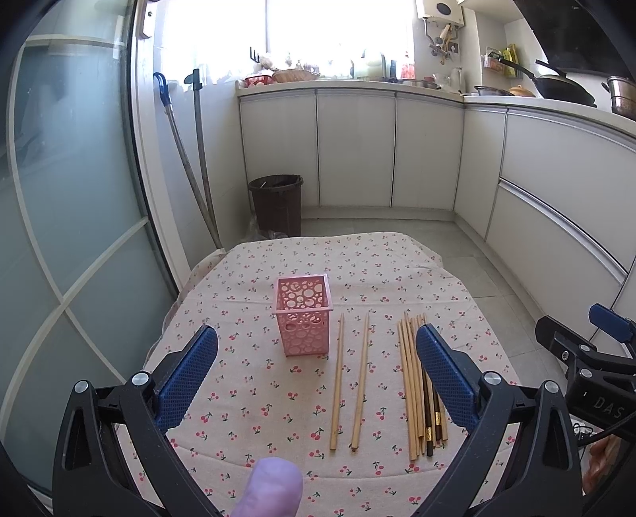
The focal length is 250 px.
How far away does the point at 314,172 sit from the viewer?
123.8 cm

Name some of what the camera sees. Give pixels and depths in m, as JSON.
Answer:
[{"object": "cherry-print cloth", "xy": [247, 398], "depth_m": 0.289}, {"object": "pink holder", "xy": [304, 315], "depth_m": 0.302}]

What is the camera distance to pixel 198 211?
769mm

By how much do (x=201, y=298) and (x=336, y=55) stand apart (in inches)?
70.80

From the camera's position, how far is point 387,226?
1.305 meters

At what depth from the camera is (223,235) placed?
992 millimetres

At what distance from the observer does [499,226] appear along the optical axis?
0.853m

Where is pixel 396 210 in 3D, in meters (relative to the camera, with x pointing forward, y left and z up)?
(1.338, -0.449, 0.284)

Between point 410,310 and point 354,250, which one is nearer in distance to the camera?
point 410,310

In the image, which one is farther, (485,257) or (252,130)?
(252,130)

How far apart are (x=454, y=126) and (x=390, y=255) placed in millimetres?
1013

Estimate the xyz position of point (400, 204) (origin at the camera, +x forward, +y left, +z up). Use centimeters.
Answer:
(131.3, -46.5, 31.5)

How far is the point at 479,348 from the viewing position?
0.329 meters

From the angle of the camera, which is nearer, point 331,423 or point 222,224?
point 331,423

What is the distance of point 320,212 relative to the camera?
53.78 inches

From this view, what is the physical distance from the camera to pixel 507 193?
0.771 metres

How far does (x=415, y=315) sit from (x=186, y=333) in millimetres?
419

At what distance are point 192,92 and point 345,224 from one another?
3.305 ft
